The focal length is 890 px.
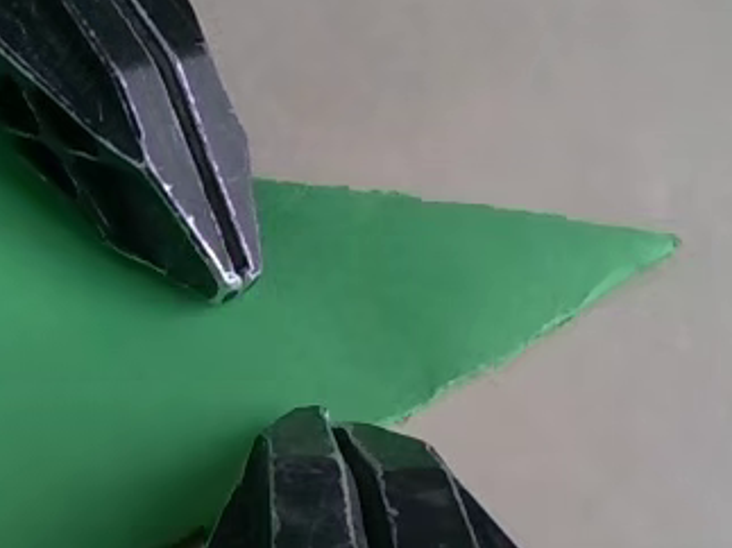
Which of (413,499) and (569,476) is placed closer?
(413,499)

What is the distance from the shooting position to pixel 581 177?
0.14 meters

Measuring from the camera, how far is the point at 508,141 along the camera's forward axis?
14.2cm

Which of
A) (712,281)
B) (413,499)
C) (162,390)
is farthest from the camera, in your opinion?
(712,281)

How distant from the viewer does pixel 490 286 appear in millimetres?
124

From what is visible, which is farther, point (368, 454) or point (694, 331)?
point (694, 331)

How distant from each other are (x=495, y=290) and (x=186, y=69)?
50 mm

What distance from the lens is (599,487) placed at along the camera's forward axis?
107 millimetres

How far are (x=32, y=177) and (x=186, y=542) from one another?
5.6 cm

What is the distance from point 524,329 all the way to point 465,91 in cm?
4.7

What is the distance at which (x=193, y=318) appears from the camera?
0.11 meters

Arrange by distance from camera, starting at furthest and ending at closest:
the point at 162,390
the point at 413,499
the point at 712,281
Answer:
the point at 712,281 → the point at 162,390 → the point at 413,499

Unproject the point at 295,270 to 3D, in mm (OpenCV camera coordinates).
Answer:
(-10, 0, 120)

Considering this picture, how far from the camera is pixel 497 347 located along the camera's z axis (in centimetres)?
11.8

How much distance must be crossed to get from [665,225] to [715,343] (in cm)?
2.1

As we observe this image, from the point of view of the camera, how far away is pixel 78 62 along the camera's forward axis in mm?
106

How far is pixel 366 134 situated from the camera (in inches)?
5.47

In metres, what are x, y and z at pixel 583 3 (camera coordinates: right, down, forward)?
(0.039, -0.049, 0.170)

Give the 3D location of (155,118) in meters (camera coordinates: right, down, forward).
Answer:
(-0.025, -0.019, 0.106)

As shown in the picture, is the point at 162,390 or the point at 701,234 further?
the point at 701,234

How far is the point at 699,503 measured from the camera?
10.7 cm

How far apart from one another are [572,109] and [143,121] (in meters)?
0.07
